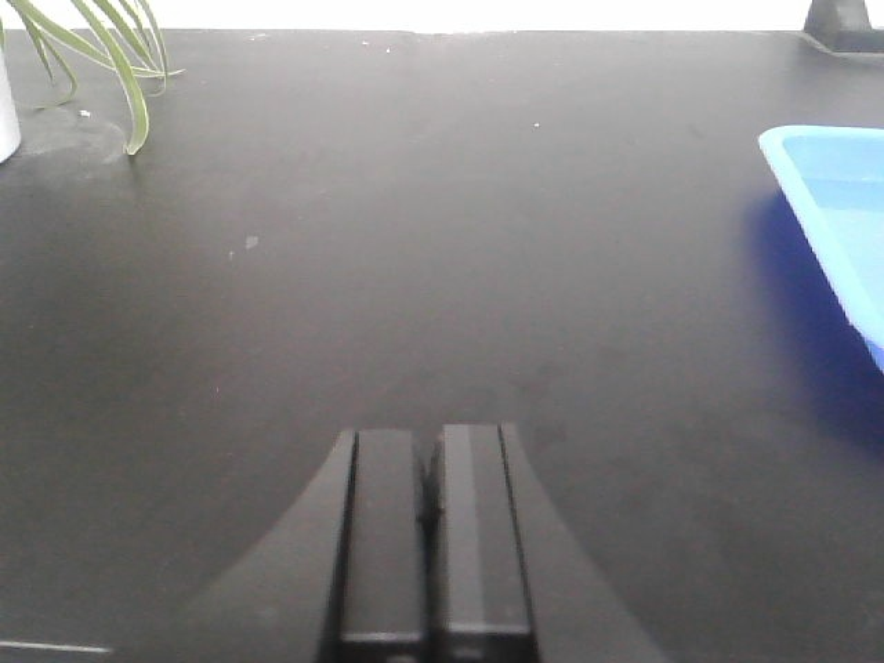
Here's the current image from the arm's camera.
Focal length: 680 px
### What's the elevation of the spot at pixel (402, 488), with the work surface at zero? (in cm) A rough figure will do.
14 cm.

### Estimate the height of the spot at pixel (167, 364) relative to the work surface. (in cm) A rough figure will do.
0 cm.

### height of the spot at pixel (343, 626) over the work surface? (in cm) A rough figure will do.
15 cm.

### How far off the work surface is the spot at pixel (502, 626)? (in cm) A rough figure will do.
15 cm.

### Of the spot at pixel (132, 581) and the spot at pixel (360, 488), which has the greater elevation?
The spot at pixel (360, 488).

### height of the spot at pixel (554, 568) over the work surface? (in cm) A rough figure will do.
15 cm.

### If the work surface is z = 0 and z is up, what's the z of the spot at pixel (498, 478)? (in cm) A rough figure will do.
15 cm.

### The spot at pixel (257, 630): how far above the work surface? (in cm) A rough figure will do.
16 cm.

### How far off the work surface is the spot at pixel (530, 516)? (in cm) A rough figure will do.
15 cm.

